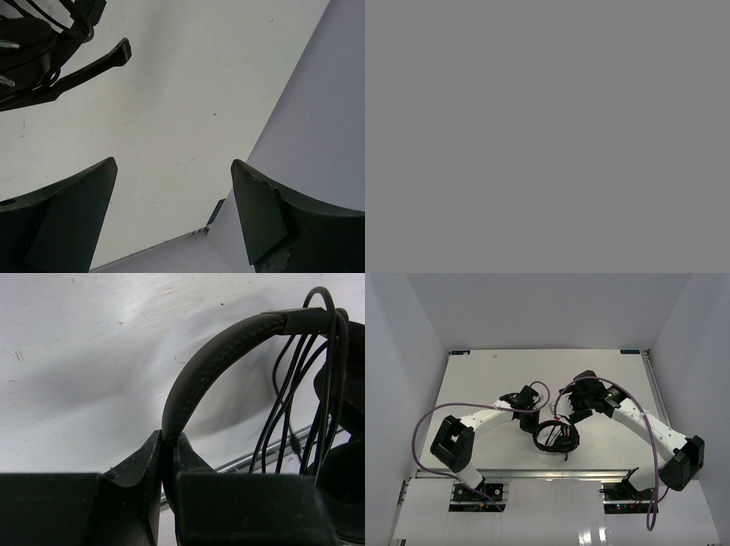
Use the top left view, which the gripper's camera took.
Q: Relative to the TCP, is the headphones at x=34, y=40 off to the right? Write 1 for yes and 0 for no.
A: 0
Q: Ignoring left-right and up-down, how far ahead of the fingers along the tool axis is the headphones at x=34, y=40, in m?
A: 0.060
